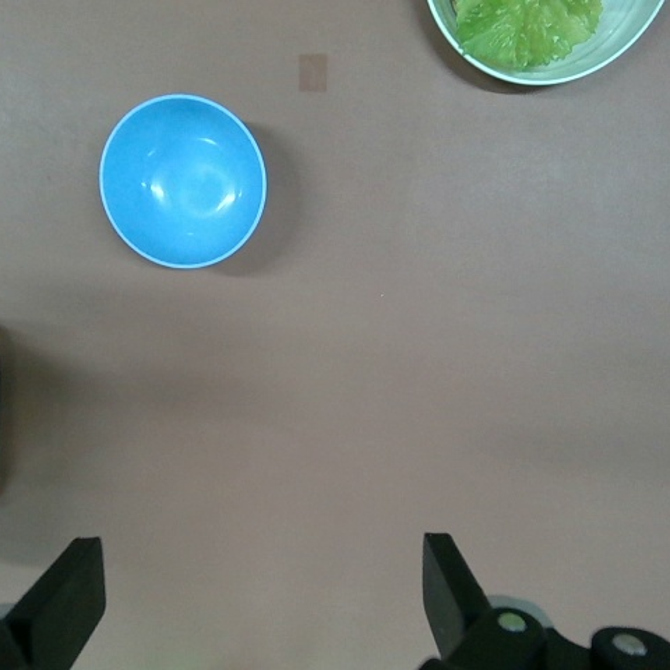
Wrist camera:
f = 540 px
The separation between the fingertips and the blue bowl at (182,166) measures 39 cm.
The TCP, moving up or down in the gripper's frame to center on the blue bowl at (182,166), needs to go 19 cm up.
